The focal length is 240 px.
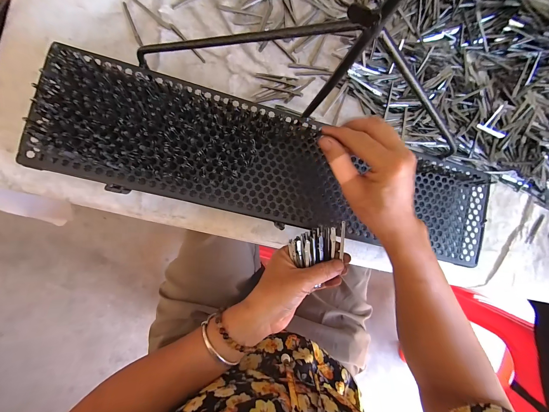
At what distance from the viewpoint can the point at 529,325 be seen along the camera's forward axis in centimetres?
67.9

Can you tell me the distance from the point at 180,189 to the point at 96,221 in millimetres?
764

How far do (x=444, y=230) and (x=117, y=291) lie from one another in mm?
1011

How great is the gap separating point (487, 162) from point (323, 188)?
1.067 feet

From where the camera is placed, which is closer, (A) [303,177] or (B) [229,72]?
(A) [303,177]

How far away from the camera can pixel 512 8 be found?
409mm

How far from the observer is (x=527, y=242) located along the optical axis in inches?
18.11

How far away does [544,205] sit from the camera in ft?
1.526

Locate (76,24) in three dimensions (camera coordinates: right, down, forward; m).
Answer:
(-0.273, -0.249, 0.335)

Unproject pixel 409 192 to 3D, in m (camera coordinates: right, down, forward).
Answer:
(0.134, -0.014, 0.241)

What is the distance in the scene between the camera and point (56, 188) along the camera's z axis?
32.4 cm

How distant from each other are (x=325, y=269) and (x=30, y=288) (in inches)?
41.85

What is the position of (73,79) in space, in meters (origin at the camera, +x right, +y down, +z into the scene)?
(-0.217, -0.136, 0.264)

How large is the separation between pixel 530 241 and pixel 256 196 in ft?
1.750

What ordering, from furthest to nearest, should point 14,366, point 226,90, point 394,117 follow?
point 14,366
point 394,117
point 226,90

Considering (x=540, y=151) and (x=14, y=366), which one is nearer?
(x=540, y=151)

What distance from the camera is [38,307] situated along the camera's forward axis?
32.99 inches

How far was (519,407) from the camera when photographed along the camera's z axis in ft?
2.257

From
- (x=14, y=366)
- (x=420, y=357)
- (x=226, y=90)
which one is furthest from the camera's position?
(x=14, y=366)

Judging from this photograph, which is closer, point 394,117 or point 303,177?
point 303,177

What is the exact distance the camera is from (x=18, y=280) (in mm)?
820

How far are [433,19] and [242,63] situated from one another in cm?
34.0

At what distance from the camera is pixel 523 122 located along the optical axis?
1.386 ft
